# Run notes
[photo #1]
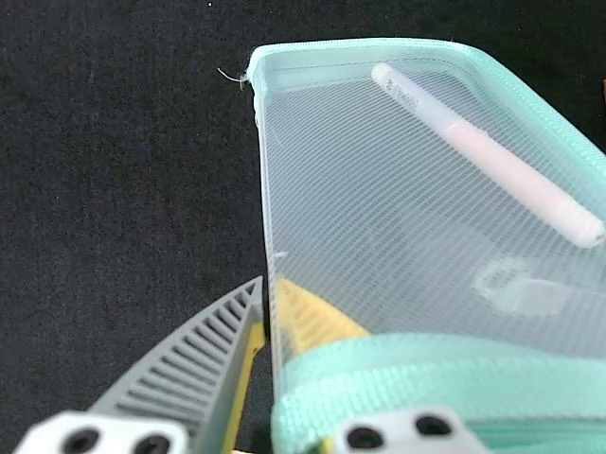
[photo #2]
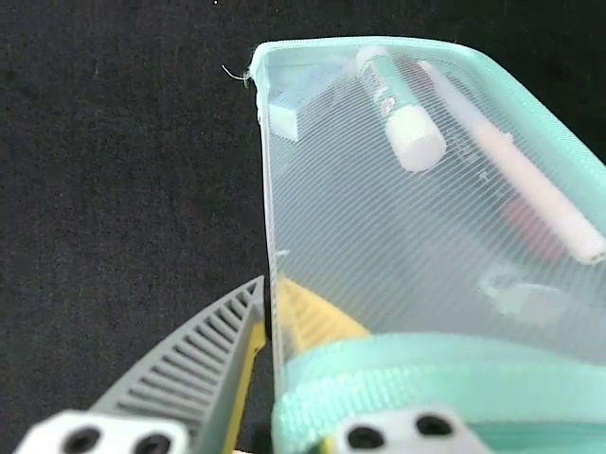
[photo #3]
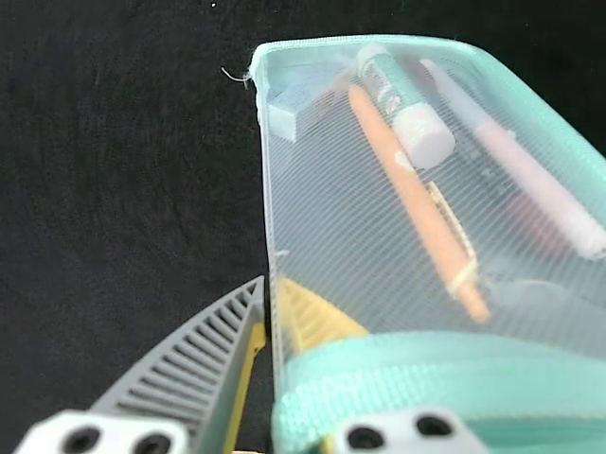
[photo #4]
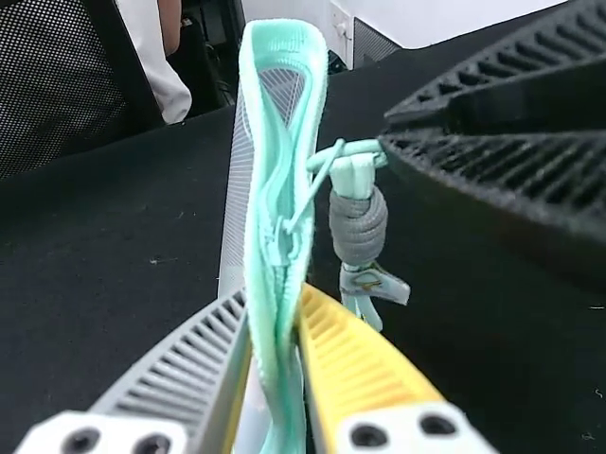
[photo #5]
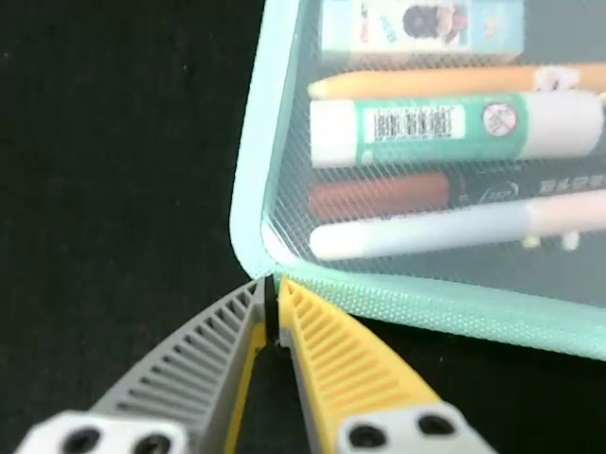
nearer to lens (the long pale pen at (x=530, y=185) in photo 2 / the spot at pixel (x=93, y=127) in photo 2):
the long pale pen at (x=530, y=185) in photo 2
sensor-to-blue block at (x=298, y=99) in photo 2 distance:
23.2 centimetres
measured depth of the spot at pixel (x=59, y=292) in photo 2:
26.9 centimetres
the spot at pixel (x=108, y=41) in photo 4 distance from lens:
57.3 centimetres
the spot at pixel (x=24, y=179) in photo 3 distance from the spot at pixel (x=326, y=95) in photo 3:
19.1 centimetres
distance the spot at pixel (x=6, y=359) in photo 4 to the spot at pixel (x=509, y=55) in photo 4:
40.5 centimetres
